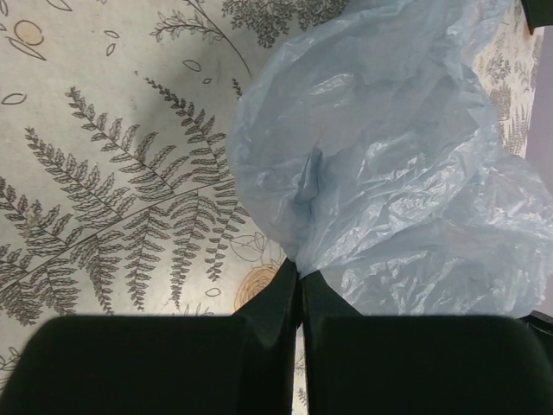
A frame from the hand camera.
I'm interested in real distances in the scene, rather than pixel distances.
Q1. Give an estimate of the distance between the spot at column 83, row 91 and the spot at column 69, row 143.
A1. 19 millimetres

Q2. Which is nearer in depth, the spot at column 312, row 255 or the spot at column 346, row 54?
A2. the spot at column 312, row 255

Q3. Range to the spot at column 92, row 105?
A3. 140 millimetres

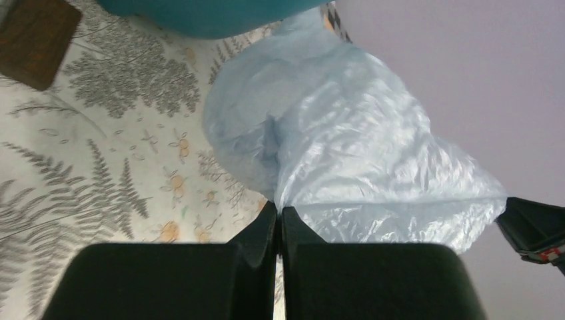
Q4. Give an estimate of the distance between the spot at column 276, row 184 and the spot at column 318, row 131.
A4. 38 millimetres

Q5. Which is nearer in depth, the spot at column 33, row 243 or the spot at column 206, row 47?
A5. the spot at column 33, row 243

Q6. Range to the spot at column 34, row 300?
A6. 160 millimetres

